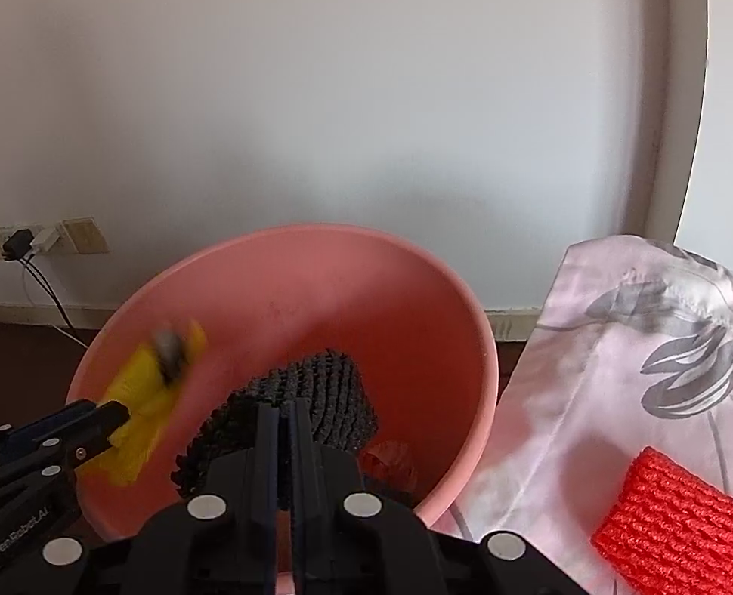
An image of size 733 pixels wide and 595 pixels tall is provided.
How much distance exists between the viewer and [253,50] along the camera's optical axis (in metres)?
0.559

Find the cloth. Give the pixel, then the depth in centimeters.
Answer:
(656, 342), 23.1 centimeters

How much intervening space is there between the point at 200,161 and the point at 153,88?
144 millimetres

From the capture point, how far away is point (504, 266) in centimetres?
76.6

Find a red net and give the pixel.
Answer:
(686, 561)

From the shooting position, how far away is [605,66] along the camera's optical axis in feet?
1.669

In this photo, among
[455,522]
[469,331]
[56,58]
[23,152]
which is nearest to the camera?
[455,522]

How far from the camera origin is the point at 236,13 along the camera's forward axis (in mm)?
522

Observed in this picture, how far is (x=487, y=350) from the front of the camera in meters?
0.204

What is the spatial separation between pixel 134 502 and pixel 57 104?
0.741m

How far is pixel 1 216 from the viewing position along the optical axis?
820 mm

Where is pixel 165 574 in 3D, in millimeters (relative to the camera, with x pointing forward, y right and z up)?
(57, -29, -43)

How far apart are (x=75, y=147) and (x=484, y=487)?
837 millimetres

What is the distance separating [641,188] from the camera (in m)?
0.620

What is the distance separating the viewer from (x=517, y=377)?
0.238 meters

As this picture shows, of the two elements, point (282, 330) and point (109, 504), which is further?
point (282, 330)

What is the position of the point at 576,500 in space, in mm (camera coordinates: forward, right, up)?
(181, 98, -90)

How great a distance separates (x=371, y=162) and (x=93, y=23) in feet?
1.592

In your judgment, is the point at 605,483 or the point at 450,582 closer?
the point at 450,582
